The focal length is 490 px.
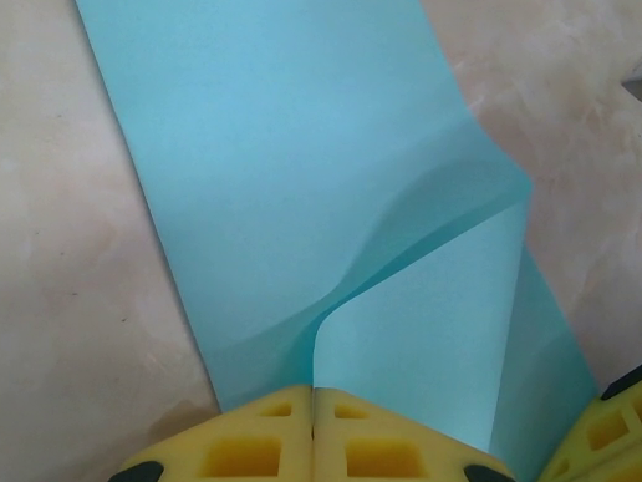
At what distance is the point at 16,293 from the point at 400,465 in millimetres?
70

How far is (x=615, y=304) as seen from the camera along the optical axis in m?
0.157

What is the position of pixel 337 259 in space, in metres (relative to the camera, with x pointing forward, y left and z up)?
(0.114, -0.004, -0.004)

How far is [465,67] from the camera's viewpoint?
153mm

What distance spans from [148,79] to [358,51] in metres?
0.059

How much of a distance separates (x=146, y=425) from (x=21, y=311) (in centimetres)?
3.0

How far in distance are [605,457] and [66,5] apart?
153mm

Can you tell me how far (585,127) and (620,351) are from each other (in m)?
0.077

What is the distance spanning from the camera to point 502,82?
15.9cm

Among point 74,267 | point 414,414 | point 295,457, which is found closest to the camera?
point 295,457

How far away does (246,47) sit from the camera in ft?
0.387

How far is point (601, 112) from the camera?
181mm

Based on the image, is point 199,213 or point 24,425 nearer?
point 24,425

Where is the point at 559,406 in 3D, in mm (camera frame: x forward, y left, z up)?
(134, -65, -45)

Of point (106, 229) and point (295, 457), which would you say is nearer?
point (295, 457)

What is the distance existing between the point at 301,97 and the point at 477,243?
59 millimetres

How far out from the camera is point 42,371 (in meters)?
0.083

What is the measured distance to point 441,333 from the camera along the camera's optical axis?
0.117m

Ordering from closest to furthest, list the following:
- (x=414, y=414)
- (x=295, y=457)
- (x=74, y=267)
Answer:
(x=295, y=457) < (x=74, y=267) < (x=414, y=414)

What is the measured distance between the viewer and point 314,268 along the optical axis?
0.111 meters

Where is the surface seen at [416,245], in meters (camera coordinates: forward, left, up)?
(0.126, -0.024, -0.001)

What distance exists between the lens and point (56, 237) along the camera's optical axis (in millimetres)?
89

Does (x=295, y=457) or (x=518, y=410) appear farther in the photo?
(x=518, y=410)
